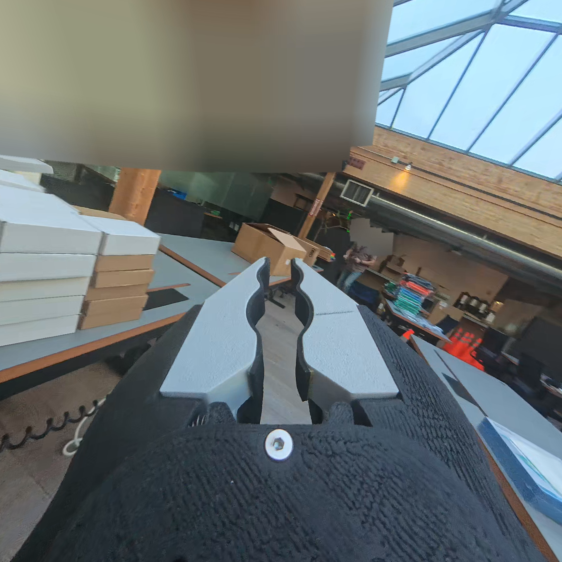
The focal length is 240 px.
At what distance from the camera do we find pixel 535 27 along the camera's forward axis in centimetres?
332.8

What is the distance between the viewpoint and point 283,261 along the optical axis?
1911mm

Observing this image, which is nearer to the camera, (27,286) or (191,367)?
(191,367)

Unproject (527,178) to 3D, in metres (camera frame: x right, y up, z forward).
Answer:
(4.910, 2.029, 4.689)

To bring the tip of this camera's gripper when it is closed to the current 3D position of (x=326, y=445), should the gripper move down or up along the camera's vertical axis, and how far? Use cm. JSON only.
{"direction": "down", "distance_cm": 4.8}

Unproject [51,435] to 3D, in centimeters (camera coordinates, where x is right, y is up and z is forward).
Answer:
(-95.3, -63.9, 97.7)

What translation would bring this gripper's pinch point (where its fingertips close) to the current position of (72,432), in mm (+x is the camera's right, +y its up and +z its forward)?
(-903, -669, 868)

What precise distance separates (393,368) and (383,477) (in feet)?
0.10

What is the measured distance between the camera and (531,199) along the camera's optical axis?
469.1 centimetres

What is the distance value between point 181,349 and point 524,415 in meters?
2.01

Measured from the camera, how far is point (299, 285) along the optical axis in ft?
0.35

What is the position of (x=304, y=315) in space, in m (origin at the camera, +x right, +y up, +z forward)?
(0.010, -0.014, 0.100)

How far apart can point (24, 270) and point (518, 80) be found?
645.0cm

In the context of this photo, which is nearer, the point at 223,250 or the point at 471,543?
the point at 471,543

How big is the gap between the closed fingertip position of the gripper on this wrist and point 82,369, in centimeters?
165.5

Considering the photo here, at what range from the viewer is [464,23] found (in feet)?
11.63

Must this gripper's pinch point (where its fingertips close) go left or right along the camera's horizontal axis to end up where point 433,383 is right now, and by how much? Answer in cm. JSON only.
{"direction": "right", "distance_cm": 4.3}

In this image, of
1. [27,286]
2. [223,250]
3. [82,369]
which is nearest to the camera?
[27,286]

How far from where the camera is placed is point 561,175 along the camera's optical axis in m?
4.54

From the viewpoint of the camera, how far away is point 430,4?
3393mm

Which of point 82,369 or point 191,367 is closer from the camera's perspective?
point 191,367

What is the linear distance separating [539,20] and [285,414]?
6038 mm

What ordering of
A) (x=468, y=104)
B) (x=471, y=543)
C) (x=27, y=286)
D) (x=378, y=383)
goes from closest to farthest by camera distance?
(x=471, y=543), (x=378, y=383), (x=27, y=286), (x=468, y=104)

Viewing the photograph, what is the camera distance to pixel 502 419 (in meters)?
1.11

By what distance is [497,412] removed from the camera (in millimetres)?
1183

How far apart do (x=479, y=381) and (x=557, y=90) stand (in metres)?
5.29

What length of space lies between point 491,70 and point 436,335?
4.58 metres
